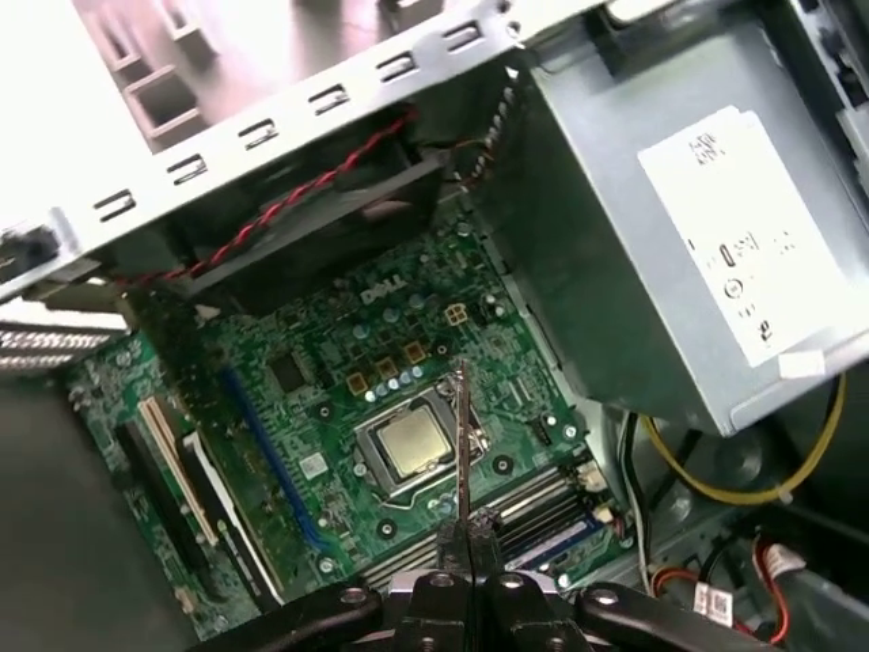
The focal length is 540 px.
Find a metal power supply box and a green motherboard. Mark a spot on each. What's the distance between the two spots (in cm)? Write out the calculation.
Metal power supply box: pixel (676, 209), depth ≈ 17.3 cm
Green motherboard: pixel (308, 414), depth ≈ 30.4 cm
Offset across the image ≈ 17.2 cm
Depth offset = 30.4 - 17.3 = 13.1 cm
Total distance = sqrt(offset across the image^2 + depth offset^2) = sqrt(17.2^2 + 13.1^2) = 21.6 cm
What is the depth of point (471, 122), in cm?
22.8
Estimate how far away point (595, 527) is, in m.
0.290
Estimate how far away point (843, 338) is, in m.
0.175
